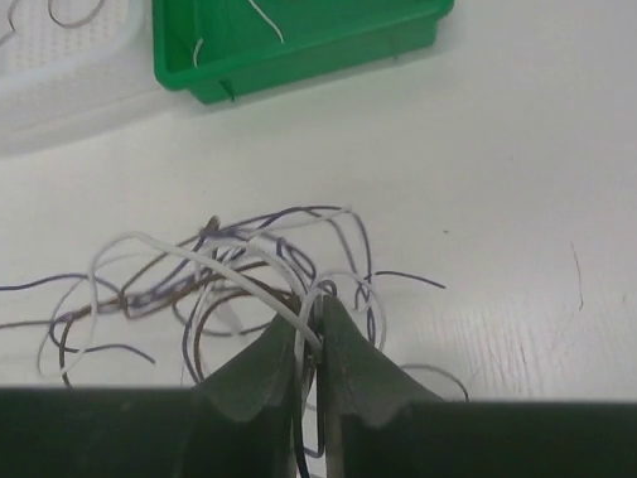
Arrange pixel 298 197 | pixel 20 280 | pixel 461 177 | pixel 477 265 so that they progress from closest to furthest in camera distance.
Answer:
pixel 477 265
pixel 461 177
pixel 298 197
pixel 20 280

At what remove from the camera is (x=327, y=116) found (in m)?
0.446

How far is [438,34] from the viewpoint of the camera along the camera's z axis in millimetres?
445

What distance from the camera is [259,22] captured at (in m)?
0.487

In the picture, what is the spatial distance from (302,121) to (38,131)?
28.8cm

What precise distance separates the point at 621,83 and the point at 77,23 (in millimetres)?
535

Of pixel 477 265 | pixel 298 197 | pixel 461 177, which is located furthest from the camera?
pixel 298 197

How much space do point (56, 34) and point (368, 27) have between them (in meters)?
0.366

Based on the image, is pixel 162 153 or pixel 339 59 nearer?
pixel 339 59

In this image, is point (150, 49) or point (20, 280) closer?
point (150, 49)

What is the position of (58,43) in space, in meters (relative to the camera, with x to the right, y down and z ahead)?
(-0.282, -0.213, 0.539)

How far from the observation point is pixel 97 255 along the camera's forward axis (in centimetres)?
45.5

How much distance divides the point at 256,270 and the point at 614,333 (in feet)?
0.881

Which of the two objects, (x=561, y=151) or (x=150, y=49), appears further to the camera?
(x=150, y=49)

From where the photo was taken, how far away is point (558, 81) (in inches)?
16.07

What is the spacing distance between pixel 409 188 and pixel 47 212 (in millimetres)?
352

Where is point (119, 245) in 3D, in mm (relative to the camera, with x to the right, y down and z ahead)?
(-184, 5, 458)

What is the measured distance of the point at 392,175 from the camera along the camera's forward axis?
1.353 feet

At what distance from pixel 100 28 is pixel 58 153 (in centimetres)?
14.3

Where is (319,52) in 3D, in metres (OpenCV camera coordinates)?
(0.002, -0.155, 0.414)

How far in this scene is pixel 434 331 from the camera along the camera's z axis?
36.5 centimetres

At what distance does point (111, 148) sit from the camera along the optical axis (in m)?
0.491

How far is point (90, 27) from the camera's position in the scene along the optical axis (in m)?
0.535
